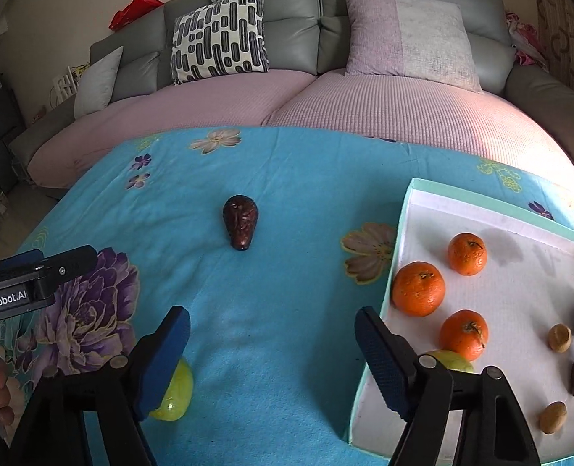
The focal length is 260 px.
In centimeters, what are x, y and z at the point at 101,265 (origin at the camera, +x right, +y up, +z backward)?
(-20.6, -3.5, -23.1)

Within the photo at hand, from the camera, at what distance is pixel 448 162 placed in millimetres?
289

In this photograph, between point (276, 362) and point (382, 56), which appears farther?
point (382, 56)

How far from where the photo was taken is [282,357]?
160mm

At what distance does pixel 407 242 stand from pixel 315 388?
0.14 m

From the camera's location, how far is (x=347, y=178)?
11.24 inches

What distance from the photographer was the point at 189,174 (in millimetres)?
330

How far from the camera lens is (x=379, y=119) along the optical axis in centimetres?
39.8

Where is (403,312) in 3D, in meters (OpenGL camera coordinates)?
(0.082, -0.054, -0.160)

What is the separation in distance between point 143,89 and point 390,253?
4.445ft

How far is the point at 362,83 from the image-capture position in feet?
1.72

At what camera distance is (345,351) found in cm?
15.9

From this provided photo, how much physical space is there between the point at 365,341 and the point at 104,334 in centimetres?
21.7

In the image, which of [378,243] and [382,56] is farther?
[382,56]

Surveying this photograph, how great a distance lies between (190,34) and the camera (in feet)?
2.26

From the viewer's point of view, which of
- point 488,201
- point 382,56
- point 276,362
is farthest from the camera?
point 382,56

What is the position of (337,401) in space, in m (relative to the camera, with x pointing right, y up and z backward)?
(0.034, -0.105, -0.135)

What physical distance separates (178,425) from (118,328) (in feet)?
0.35

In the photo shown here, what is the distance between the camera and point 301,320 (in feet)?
0.59

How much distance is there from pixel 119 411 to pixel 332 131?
39.5cm

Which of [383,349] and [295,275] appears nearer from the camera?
[383,349]

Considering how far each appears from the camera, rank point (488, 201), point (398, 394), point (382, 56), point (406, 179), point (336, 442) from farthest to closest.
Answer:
point (382, 56) > point (406, 179) > point (488, 201) > point (336, 442) > point (398, 394)

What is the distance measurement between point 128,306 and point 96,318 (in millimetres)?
43
